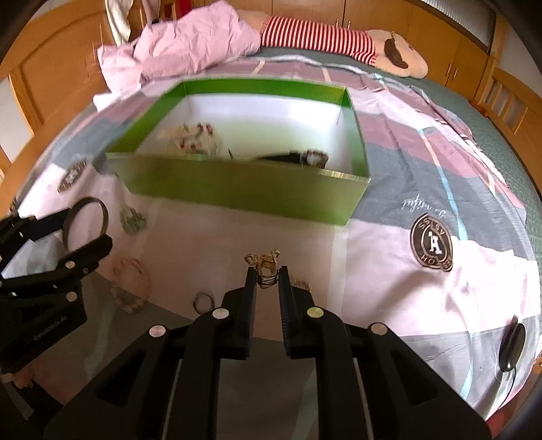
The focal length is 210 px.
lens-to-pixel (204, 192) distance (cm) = 20.4
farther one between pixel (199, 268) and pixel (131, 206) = pixel (131, 206)
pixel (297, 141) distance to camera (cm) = 28.2
